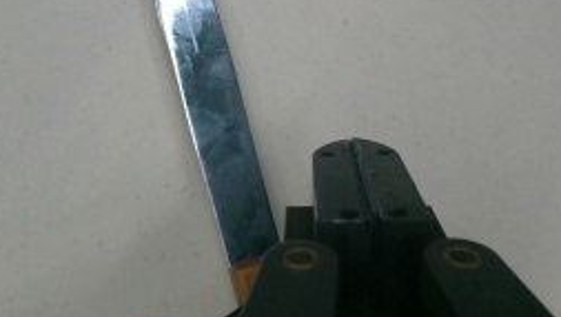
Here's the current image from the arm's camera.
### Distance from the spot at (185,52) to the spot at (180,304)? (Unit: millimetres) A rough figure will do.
64

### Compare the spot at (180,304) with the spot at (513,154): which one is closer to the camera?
spot at (180,304)

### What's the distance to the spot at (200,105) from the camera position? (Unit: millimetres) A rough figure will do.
126

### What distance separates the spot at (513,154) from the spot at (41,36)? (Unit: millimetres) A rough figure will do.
136

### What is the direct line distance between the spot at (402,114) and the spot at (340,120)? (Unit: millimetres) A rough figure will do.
20

